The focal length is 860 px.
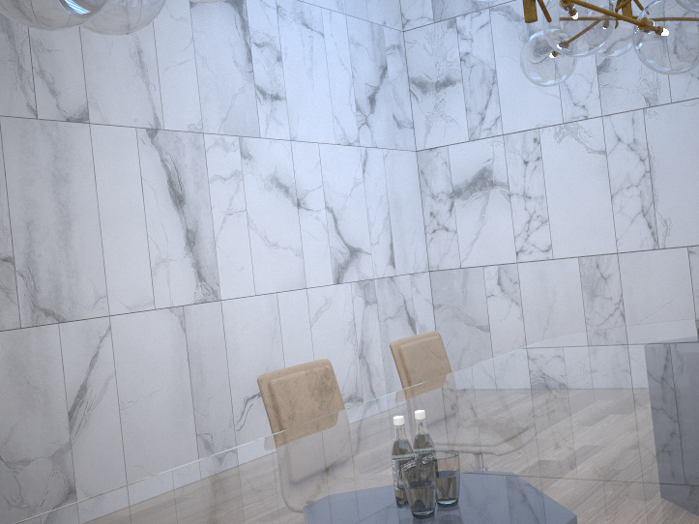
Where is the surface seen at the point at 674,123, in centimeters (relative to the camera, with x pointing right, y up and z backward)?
(281, 120, -727)

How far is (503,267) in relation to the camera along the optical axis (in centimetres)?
833

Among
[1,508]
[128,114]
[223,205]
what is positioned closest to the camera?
[1,508]

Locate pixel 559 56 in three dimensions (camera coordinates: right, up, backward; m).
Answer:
(1.01, 0.99, -4.08)

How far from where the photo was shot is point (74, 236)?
5.46m

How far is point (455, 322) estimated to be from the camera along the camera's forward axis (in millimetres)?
8684

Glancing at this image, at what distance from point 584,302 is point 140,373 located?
4.14 m

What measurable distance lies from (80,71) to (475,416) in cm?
381

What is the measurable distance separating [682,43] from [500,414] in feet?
4.73

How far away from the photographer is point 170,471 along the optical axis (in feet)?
8.93

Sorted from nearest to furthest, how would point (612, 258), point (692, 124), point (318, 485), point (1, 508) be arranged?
point (318, 485) → point (1, 508) → point (692, 124) → point (612, 258)

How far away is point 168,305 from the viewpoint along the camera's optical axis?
237 inches

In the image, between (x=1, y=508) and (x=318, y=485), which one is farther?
(x=1, y=508)

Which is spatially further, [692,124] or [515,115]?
[515,115]

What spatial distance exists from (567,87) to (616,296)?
198 cm

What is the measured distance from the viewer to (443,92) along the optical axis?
8599 millimetres

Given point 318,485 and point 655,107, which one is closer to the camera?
point 318,485

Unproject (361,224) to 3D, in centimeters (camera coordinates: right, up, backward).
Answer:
(11, 35, -793)

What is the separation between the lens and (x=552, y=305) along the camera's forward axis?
8.04 meters

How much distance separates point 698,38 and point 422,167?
5.92m

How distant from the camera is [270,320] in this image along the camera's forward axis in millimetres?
6831

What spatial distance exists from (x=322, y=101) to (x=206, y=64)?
1396 mm

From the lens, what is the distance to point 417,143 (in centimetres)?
883
